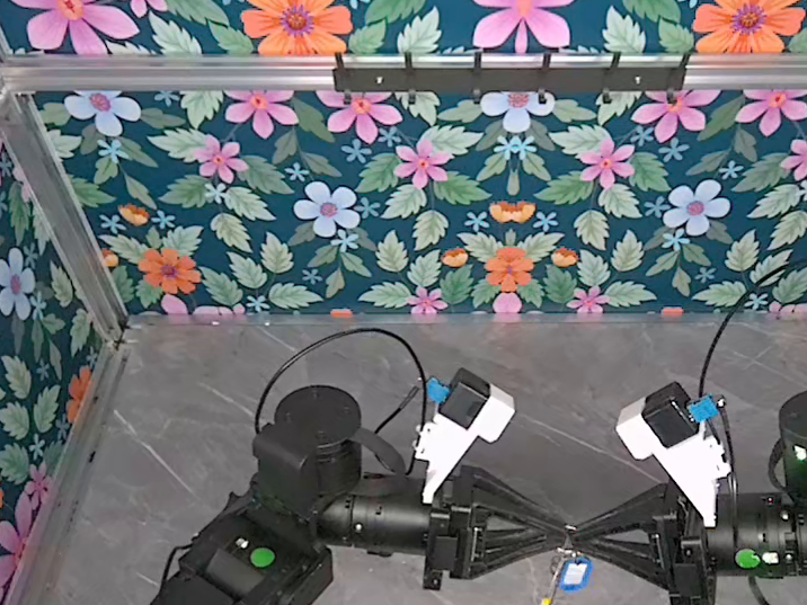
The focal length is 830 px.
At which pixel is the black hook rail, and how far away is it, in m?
(613, 77), 0.933 m
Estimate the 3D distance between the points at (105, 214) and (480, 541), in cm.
82.0
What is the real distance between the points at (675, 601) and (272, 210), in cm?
79.4
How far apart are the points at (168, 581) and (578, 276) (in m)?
0.83
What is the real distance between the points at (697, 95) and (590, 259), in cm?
27.4
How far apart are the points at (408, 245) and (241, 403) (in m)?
0.32
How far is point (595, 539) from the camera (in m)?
0.61
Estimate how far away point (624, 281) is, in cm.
122.3
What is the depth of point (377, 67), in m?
0.95
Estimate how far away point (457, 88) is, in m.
0.94
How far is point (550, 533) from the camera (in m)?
0.60
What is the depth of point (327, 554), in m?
0.56
